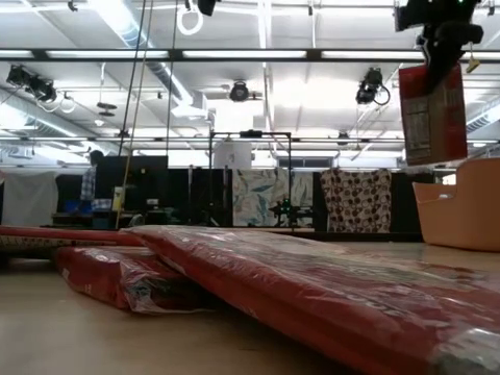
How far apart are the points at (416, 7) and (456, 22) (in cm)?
7.2
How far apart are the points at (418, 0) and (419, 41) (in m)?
0.114
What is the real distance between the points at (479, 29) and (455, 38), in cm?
2.9
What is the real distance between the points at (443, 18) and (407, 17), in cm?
5.6
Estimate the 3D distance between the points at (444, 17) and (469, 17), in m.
0.035
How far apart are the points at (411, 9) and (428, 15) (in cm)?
3.1
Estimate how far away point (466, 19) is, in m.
0.503
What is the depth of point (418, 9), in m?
0.497
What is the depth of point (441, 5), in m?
0.502
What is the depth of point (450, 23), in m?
0.452
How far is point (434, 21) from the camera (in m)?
0.509
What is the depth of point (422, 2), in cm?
49.3
